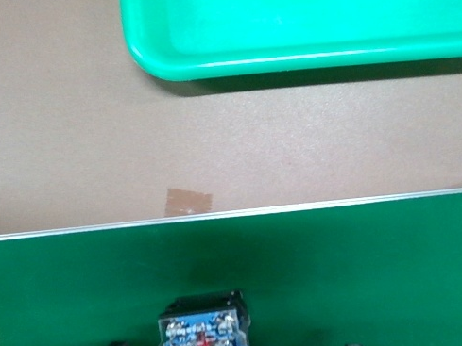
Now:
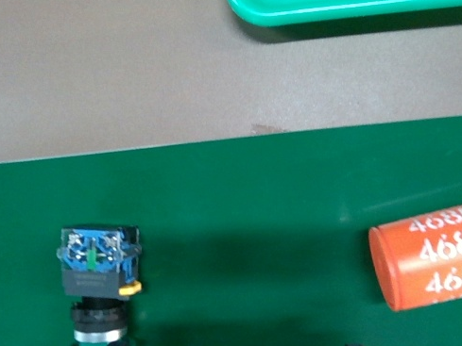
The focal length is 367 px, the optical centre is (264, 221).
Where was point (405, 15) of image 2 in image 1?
[339, 66]
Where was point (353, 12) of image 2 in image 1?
[276, 66]
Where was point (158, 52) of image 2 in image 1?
[55, 105]
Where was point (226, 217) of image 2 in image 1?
[117, 323]
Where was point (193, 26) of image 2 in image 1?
[95, 76]
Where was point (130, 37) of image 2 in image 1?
[21, 87]
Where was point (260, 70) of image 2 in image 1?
[176, 127]
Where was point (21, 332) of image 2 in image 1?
out of view
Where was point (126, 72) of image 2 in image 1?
[17, 128]
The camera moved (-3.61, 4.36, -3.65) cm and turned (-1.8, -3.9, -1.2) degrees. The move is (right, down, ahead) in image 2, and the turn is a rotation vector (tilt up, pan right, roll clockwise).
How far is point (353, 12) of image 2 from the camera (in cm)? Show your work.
In image 1: (276, 66)
Lens distortion: small
Corrected for the turn = (276, 66) rotated by (1.8, 3.9, 1.2) degrees = (305, 52)
Parallax in x = 305 − 353 = -48 px
Pixels from centre = 305 − 264 = 41 px
Depth = (focal length × move right − pixels from centre × move ahead) ÷ parallax = (367 × (-3.61) − 41 × (-3.65)) ÷ (-48) = (-1324.87 − (-149.65)) ÷ (-48) = -1175.22 ÷ (-48) = 24.5 cm
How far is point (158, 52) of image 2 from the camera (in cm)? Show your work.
In image 1: (55, 105)
Lens distortion: small
Corrected for the turn = (55, 105) rotated by (1.8, 3.9, 1.2) degrees = (87, 93)
Parallax in x = 87 − 158 = -71 px
Pixels from centre = 87 − 264 = -177 px
Depth = (focal length × move right − pixels from centre × move ahead) ÷ parallax = (367 × (-3.61) − (-177) × (-3.65)) ÷ (-71) = (-1324.87 − 646.05) ÷ (-71) = -1970.92 ÷ (-71) = 27.8 cm
